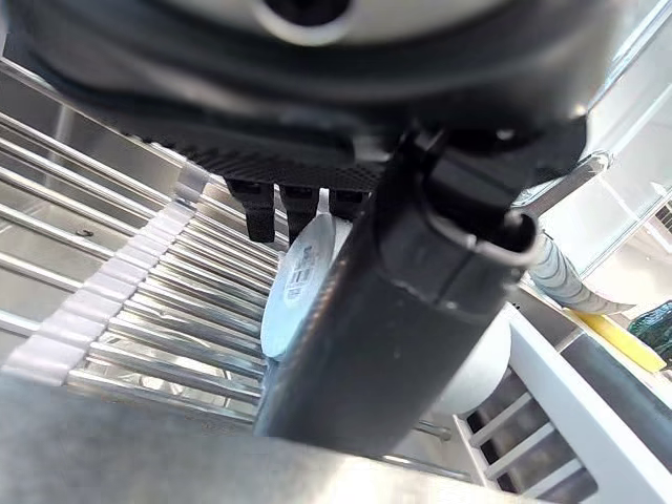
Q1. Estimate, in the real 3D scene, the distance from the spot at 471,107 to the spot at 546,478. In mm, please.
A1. 181 mm.

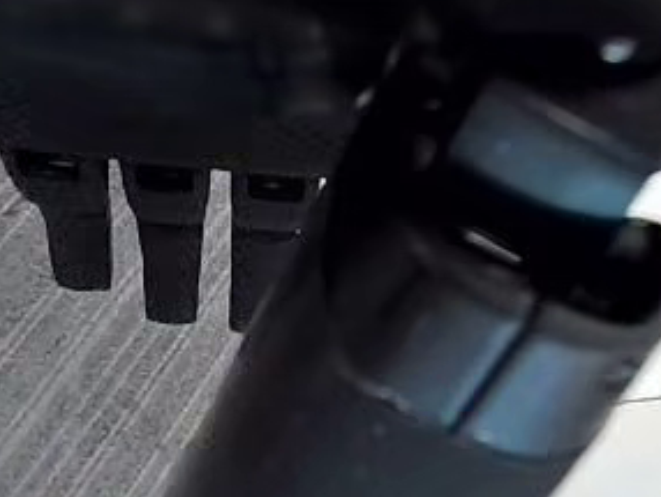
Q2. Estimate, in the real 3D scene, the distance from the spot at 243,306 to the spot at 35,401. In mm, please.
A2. 539 mm.

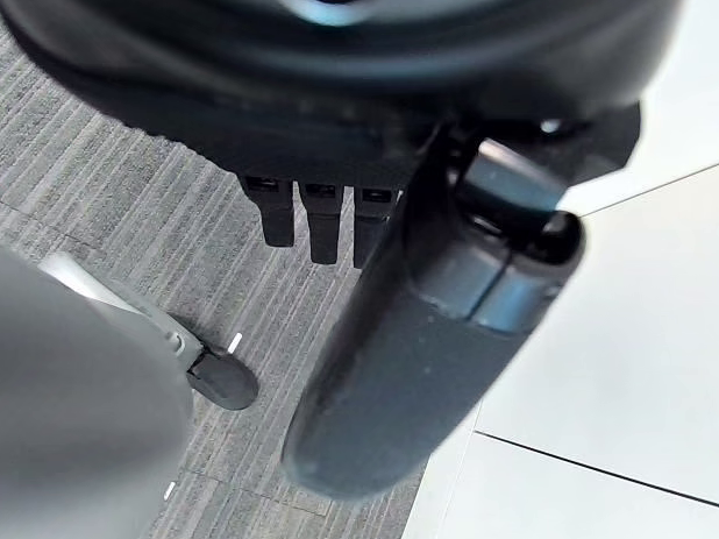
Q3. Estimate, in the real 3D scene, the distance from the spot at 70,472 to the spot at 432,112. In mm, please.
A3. 177 mm.

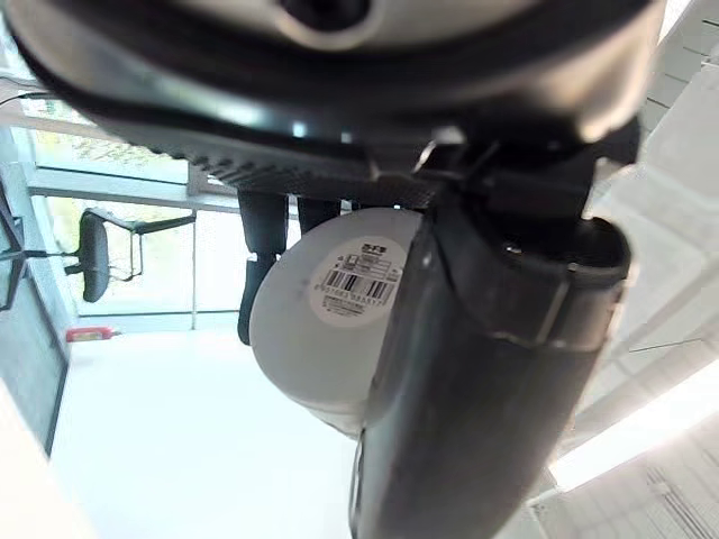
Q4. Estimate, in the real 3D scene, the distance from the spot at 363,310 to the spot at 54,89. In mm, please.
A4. 71 mm.

